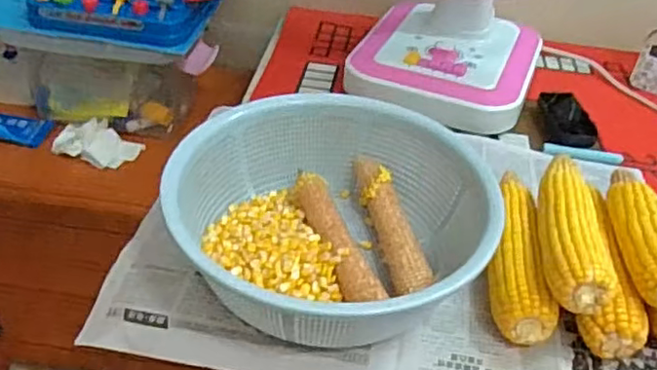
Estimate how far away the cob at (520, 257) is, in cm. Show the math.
Opposite edges: (504, 173), (544, 341)
Actual size ≈ 16.4 cm
Size in the image = √((544 − 504)² + (341 − 173)²) = 173 px
Focal length ≈ 630 px
Depth = focal length × actual size / size in the image = 630 × 16.4 / 173 = 59.7 cm
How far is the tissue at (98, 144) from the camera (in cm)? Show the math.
Opposite edges: (61, 130), (139, 156)
Actual size ≈ 11.9 cm
Size in the image = √((139 − 61)² + (156 − 130)²) = 82 px
Depth = focal length × actual size / size in the image = 630 × 11.9 / 82 = 91.4 cm
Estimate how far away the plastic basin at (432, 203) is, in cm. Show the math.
Opposite edges: (162, 216), (504, 216)
Actual size ≈ 31.7 cm
Size in the image = 504 − 162 = 342 px
Depth = focal length × actual size / size in the image = 630 × 31.7 / 342 = 58.4 cm
